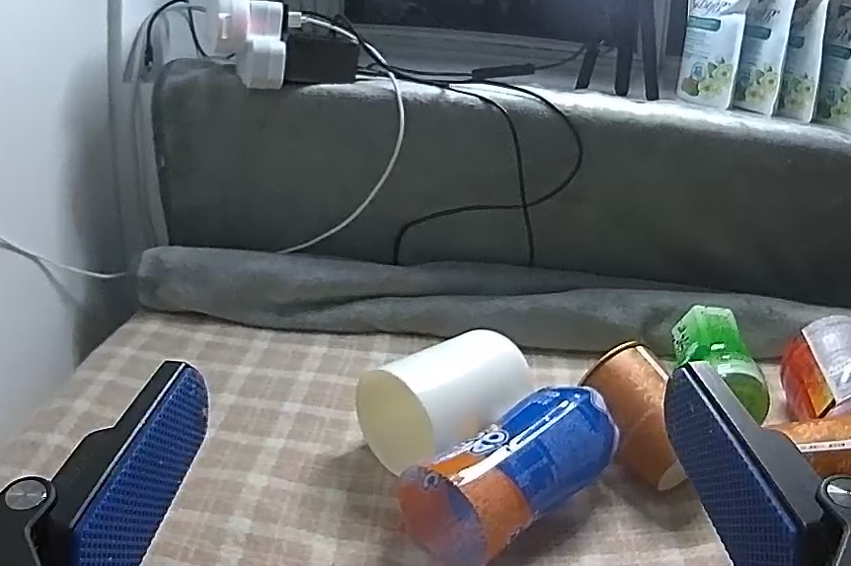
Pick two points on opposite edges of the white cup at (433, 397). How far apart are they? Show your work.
True span ~ 10.9 cm
Opposite edges: (362, 432), (522, 355)
Span in pixels = sqrt((522 - 362)**2 + (432 - 355)**2) = 178 px
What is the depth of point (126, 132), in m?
0.51
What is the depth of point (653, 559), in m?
0.28
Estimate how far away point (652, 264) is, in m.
0.51
